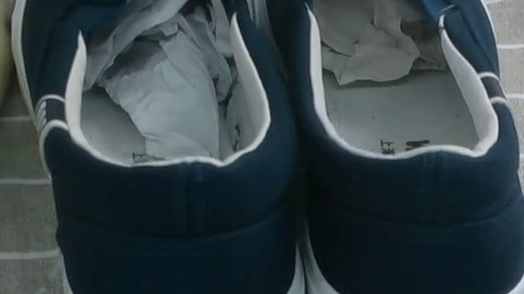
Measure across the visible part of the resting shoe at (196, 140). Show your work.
Actual size ≈ 6.4 cm
Endpoints: (50, 173), (291, 120)
Apparent size = √((291 − 50)² + (173 − 120)²) = 247 px
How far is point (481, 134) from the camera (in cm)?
25.5
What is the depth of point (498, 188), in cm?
24.4
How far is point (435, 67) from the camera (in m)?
0.319
